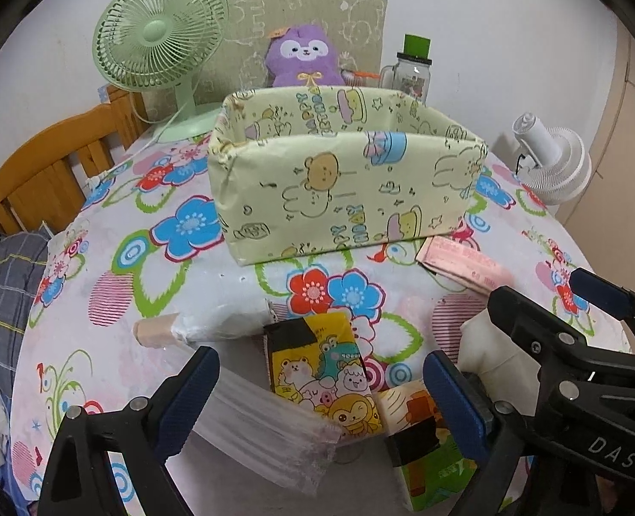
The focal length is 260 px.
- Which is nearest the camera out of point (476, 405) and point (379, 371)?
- point (476, 405)
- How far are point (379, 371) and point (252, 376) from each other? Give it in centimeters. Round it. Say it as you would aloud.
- eight centimetres
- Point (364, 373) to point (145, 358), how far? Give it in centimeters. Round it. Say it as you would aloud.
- fifteen centimetres
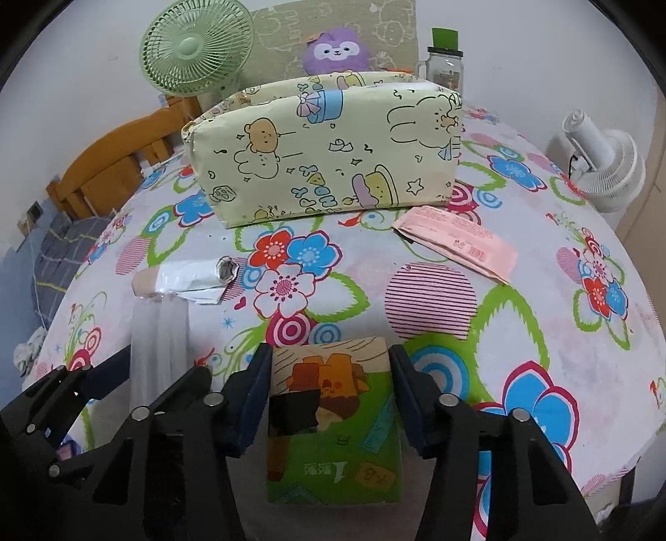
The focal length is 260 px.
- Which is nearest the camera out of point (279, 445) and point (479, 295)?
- point (279, 445)
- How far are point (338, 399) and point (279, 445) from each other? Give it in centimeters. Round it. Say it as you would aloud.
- three centimetres
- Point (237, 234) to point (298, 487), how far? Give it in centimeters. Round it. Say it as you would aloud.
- nineteen centimetres
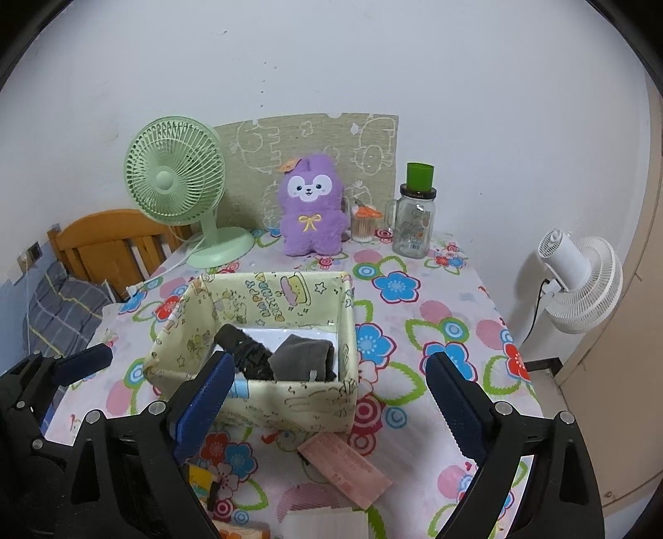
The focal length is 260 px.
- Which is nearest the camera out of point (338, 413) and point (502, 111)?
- point (338, 413)
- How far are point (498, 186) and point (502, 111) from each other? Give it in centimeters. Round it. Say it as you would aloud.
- twenty centimetres
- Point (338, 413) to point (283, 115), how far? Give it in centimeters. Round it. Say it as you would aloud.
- fifty-seven centimetres
